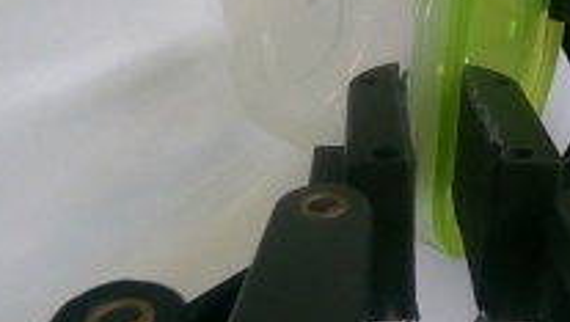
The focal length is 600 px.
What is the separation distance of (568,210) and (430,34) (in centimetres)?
4.3

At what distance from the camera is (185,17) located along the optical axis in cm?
21.0

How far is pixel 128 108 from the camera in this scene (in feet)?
0.61

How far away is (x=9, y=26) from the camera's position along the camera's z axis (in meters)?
0.17

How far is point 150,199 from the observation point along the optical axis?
0.18 meters

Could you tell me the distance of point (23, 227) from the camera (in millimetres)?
160

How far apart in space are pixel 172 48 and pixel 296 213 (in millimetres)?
140

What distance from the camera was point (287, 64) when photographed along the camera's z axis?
166mm

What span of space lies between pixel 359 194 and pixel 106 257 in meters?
0.11

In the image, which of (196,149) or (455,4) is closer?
(455,4)

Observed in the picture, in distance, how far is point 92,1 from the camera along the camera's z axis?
0.19m

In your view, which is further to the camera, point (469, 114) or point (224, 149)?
point (224, 149)

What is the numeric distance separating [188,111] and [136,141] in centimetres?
2.2

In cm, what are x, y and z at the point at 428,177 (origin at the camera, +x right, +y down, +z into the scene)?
(2.6, 0.3, 10.7)

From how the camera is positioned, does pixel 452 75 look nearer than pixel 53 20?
Yes

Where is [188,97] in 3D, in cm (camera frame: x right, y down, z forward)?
(-3.0, -2.1, 20.2)

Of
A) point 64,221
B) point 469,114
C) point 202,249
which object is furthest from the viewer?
point 202,249

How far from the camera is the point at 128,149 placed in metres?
0.18

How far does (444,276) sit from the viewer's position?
27.7 centimetres

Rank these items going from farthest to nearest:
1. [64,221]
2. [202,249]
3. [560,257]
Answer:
[202,249], [64,221], [560,257]

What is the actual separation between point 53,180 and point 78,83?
2.9cm

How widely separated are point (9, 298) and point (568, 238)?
0.13 metres

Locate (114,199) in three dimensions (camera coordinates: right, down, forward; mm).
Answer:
(-46, 10, 177)
